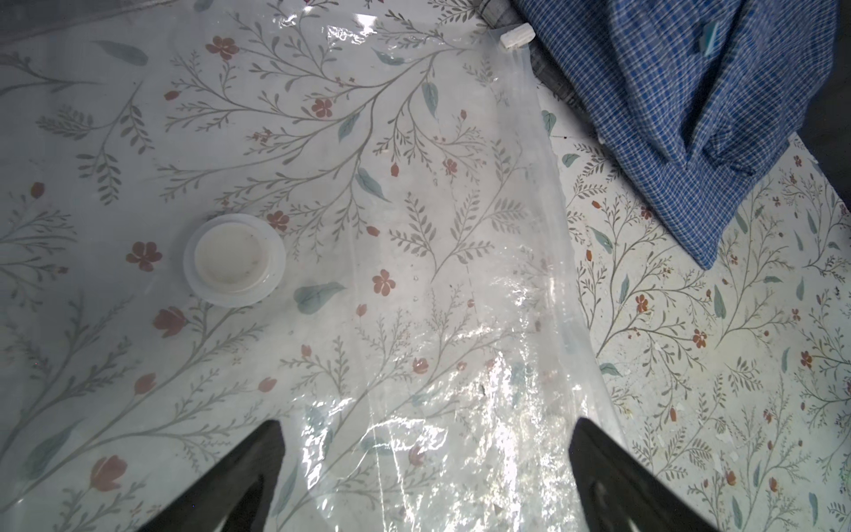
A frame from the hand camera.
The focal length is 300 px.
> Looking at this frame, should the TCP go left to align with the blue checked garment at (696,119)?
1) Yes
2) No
2) No
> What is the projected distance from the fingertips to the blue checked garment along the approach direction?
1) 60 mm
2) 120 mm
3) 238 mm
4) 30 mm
3) 238 mm
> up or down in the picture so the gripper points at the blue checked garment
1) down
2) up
2) up
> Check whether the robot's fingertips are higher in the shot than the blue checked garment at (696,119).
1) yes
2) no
2) no
